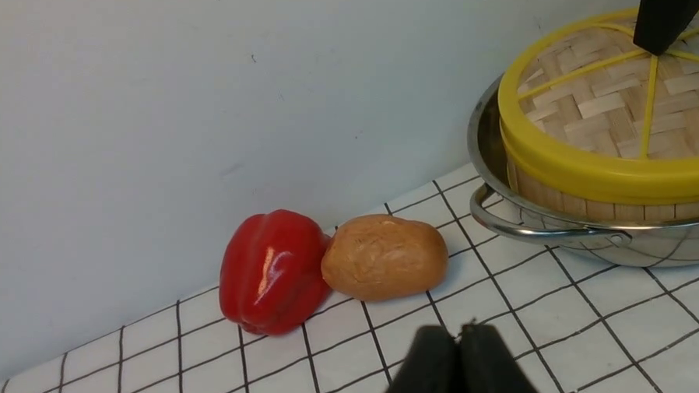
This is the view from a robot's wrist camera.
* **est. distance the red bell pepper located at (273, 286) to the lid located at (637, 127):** 27.5 centimeters
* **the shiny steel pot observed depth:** 44.7 centimeters
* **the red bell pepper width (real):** 7.5 centimeters
